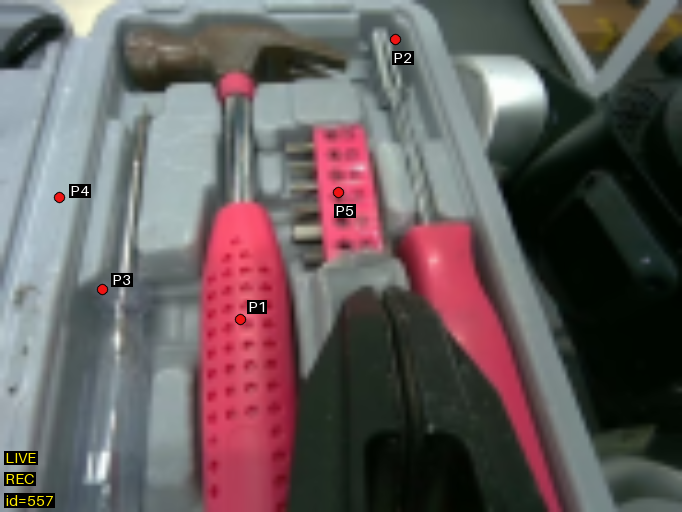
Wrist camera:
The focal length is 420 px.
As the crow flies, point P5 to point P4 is 0.072 meters.
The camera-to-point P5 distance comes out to 0.118 meters.
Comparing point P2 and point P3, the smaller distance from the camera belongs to point P3.
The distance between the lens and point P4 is 0.106 meters.
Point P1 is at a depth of 0.096 meters.
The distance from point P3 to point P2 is 0.132 meters.
